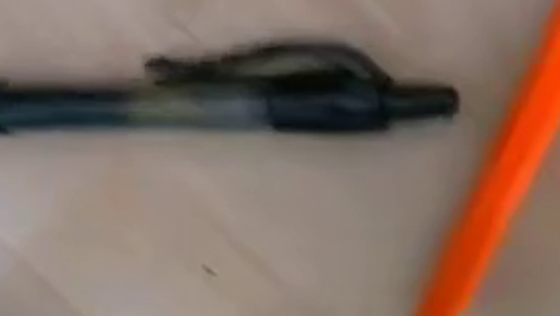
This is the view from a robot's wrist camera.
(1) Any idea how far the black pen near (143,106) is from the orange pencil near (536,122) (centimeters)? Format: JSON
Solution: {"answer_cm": 7.0}
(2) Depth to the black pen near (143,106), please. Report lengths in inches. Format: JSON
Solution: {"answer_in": 5.0}
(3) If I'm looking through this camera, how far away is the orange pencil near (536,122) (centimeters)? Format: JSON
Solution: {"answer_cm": 9.5}
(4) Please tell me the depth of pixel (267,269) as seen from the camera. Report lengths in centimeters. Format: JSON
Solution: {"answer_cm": 13.0}
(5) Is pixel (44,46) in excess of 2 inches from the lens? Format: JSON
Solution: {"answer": true}
